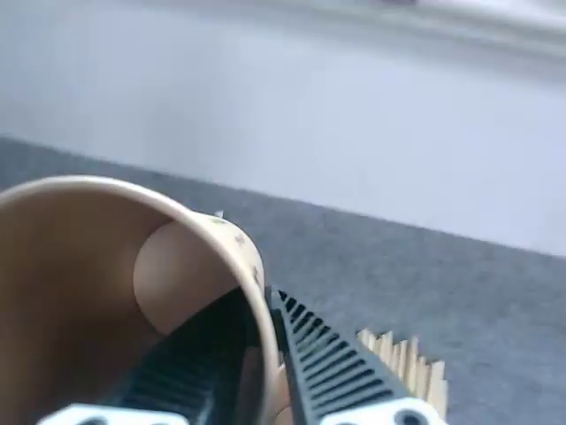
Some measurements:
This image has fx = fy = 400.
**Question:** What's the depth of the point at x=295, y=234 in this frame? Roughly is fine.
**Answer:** Around 18 in

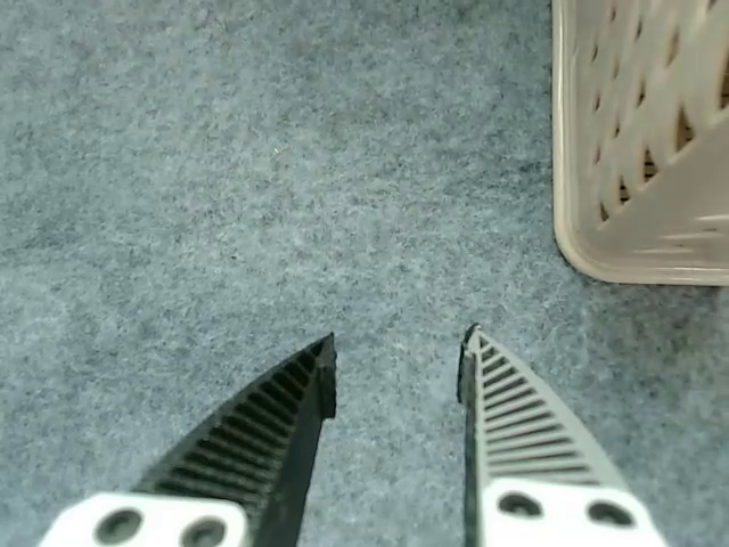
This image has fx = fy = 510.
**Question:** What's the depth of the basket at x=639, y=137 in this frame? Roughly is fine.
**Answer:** Around 4 in

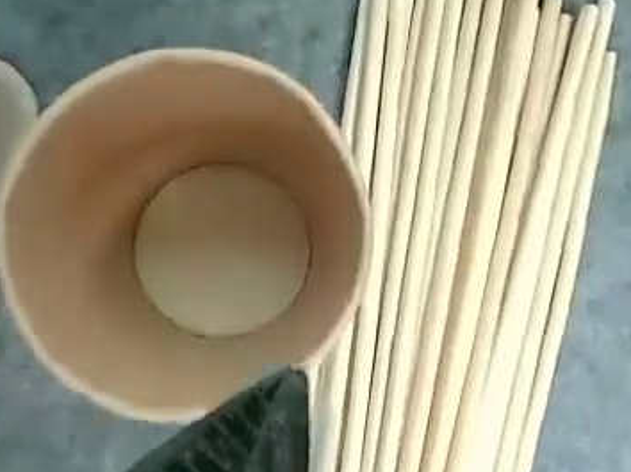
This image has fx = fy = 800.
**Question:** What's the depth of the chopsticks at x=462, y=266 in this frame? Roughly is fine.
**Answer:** Around 10 in

